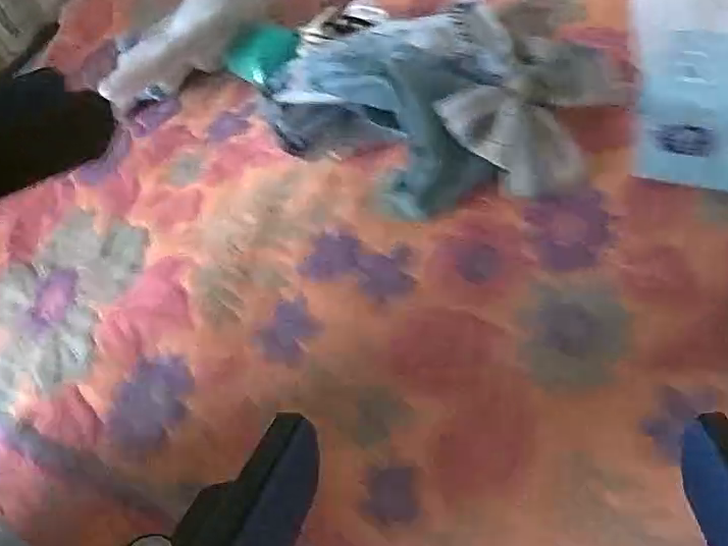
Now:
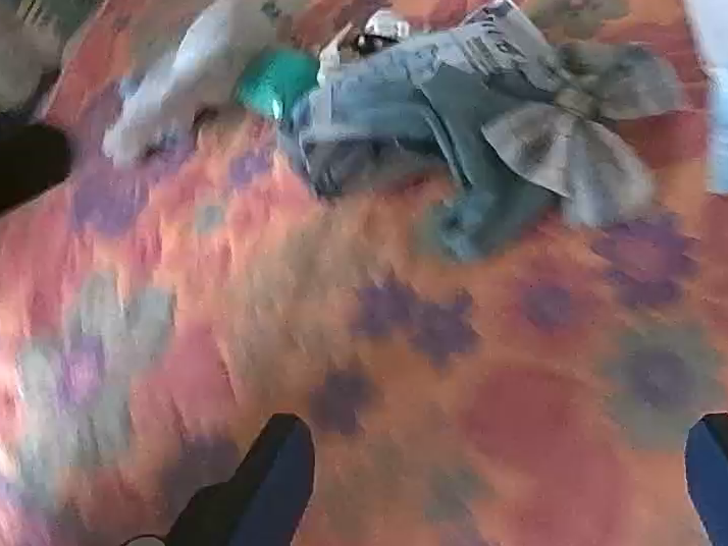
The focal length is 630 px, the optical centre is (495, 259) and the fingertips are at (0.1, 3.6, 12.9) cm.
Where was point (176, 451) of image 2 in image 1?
[134, 369]
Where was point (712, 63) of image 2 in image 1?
[645, 62]
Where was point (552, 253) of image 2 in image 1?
[488, 217]
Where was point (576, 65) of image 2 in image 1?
[526, 55]
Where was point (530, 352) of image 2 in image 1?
[458, 300]
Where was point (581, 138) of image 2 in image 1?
[524, 119]
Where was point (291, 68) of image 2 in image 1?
[275, 41]
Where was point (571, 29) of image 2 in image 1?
[531, 27]
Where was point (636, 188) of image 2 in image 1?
[569, 168]
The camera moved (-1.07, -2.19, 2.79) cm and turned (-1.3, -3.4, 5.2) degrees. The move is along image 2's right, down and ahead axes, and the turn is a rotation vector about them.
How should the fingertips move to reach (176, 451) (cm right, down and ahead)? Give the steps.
Match in image 1: (134, 369)
Lens distortion: too large to triangulate
Depth ≈ 23.4 cm
Right of the camera ≈ -13.5 cm
Down from the camera ≈ 8.2 cm
Offset = (right, down, depth) - fingertips = (-13.5, 8.2, 23.4) - (0.1, 3.6, 12.9) = (-13.6, 4.6, 10.5) cm
Between the fingers? no
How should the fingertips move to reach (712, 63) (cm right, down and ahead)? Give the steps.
Match in image 1: (645, 62)
Lens distortion: too large to triangulate
Depth ≈ 19.8 cm
Right of the camera ≈ 7.4 cm
Down from the camera ≈ -6.7 cm
Offset = (right, down, depth) - fingertips = (7.4, -6.7, 19.8) - (0.1, 3.6, 12.9) = (7.3, -10.3, 6.9) cm
Between the fingers? no
